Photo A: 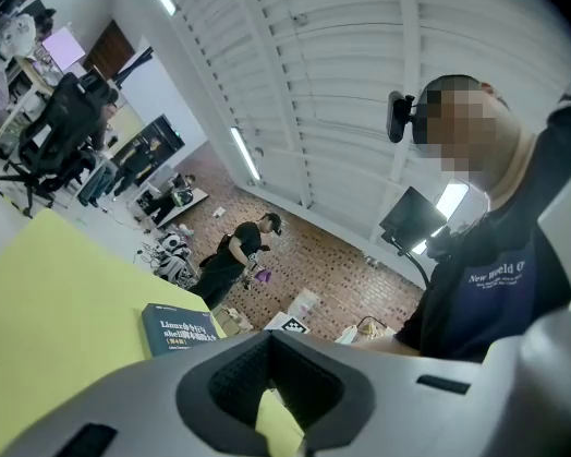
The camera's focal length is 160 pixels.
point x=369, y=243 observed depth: 2.8 m
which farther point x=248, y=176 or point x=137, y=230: Point x=248, y=176
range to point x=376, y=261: 2.6 m
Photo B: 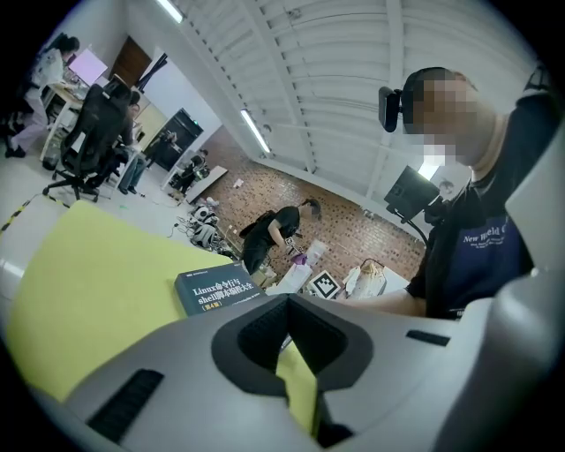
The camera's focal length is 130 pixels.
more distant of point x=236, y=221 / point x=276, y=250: Point x=236, y=221
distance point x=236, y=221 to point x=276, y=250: 1.5 m
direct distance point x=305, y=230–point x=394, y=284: 1.8 m
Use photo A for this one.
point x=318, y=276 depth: 2.6 m
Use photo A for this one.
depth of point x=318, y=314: 2.3 m
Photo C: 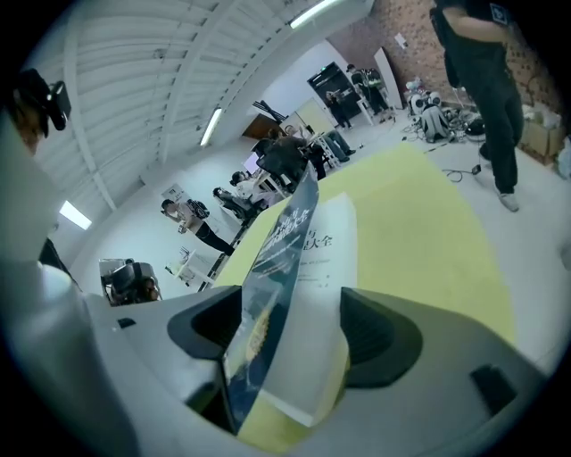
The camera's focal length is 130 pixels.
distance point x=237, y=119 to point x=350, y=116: 6.0 m
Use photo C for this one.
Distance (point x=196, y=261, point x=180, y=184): 2.0 m
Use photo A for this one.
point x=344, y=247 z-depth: 2.8 m
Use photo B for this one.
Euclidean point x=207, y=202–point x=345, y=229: 3.8 m
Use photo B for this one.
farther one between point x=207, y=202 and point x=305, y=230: Point x=207, y=202
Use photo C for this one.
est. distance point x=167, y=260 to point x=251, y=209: 2.2 m
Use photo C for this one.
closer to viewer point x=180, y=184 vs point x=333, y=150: Point x=333, y=150
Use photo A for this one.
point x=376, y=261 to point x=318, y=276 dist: 1.0 m
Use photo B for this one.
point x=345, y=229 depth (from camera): 2.5 m
